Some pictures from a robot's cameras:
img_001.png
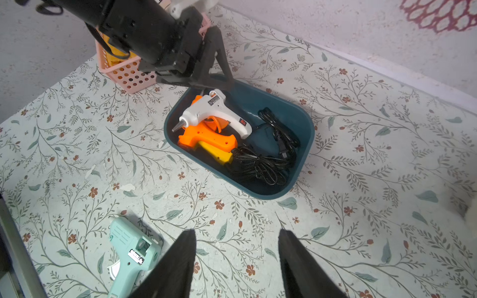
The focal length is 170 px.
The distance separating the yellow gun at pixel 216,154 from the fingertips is 228mm.
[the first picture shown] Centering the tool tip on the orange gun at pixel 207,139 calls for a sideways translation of 58mm left.
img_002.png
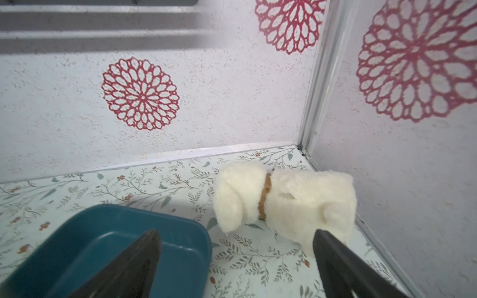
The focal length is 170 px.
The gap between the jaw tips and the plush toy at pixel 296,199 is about 162mm.
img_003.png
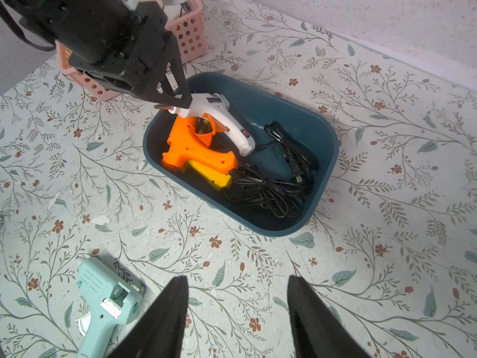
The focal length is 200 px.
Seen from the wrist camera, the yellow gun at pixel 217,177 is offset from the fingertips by 32mm left.
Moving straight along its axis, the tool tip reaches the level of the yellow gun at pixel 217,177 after 202mm.
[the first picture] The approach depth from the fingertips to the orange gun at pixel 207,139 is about 223mm.
